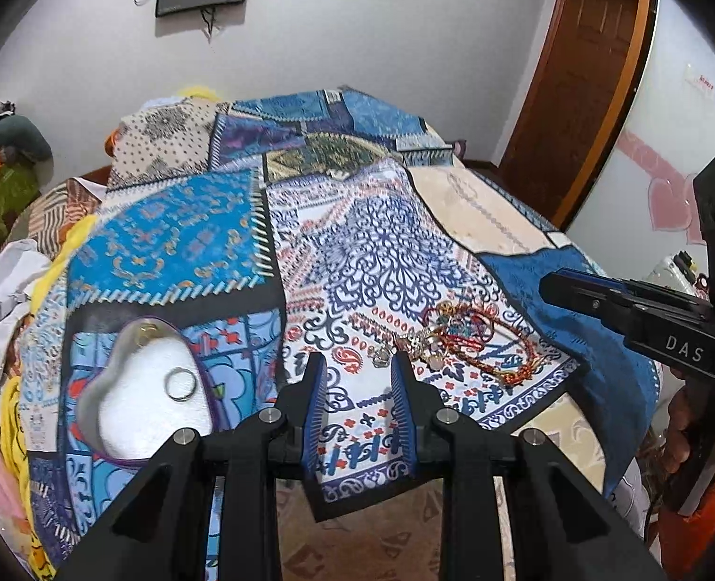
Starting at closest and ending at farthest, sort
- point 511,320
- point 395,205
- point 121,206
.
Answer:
1. point 511,320
2. point 395,205
3. point 121,206

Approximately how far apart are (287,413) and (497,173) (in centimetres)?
242.9

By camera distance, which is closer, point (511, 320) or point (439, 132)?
point (511, 320)

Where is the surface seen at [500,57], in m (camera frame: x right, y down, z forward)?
(0.943, -1.536, 1.265)

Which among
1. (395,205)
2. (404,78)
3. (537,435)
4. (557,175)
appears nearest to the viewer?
(537,435)

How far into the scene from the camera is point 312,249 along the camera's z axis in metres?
0.244

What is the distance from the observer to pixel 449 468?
0.200 feet

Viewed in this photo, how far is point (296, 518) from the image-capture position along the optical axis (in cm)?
9.2

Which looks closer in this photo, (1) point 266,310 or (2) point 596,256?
(1) point 266,310

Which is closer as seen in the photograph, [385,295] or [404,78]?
[385,295]

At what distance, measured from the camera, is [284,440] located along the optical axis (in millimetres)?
71

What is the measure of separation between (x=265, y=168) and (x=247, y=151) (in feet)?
0.641

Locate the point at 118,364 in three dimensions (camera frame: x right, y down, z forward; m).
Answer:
(-0.158, 0.049, 0.138)

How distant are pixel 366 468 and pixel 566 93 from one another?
2.160 m

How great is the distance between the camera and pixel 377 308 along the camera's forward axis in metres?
0.177

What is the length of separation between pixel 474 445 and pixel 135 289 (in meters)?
0.260

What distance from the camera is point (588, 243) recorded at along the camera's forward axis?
943 mm

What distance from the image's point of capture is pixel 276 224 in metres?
0.273

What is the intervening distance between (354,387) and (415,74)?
1.731 meters

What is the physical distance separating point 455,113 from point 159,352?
6.592 ft

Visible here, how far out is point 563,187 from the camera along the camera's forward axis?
4.587 feet

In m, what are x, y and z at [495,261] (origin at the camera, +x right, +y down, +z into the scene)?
(0.121, -0.025, 0.232)

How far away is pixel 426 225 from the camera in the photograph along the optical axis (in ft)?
0.840
